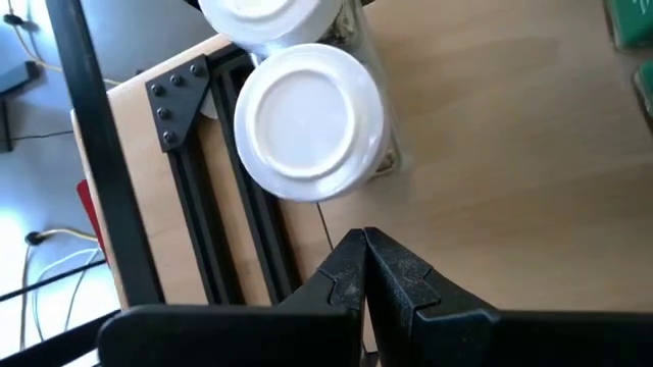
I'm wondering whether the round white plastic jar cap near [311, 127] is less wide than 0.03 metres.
No.
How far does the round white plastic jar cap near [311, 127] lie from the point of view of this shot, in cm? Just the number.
9.1
